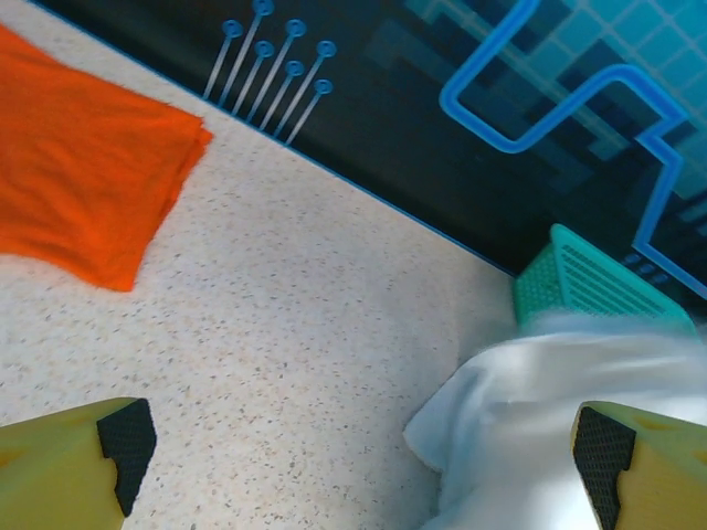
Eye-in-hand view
the plain orange-red cloth t-shirt at (99, 157) lateral side: left
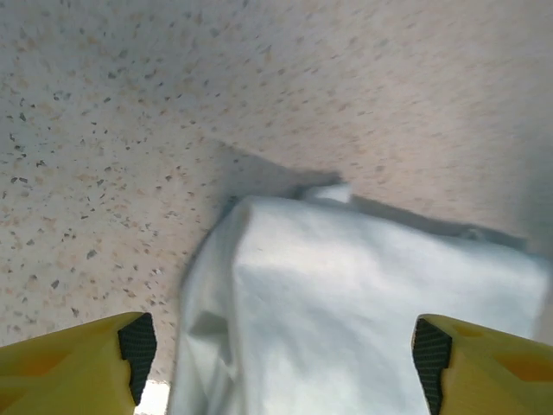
the white cloth at (306, 294) lateral side: right
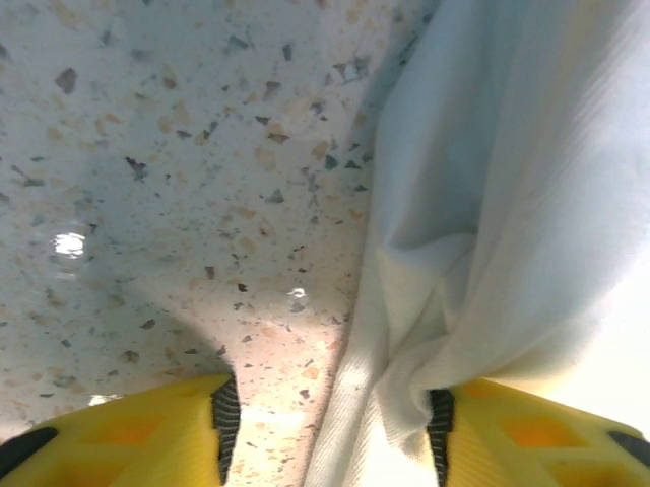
the white cloth at (506, 273) lateral side: right
